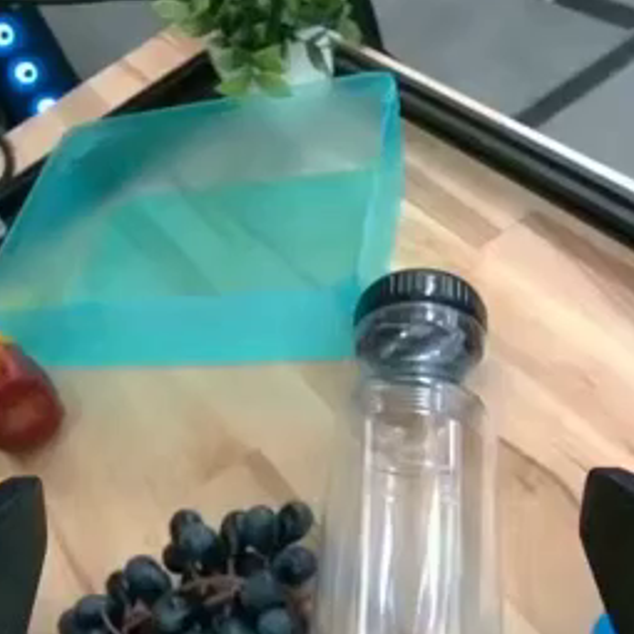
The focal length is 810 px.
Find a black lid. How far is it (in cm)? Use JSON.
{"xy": [418, 284], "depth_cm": 39.0}
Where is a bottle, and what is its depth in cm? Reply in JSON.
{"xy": [406, 607], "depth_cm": 29.8}
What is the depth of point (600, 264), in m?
0.446
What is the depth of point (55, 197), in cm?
59.5
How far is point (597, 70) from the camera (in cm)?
184.8
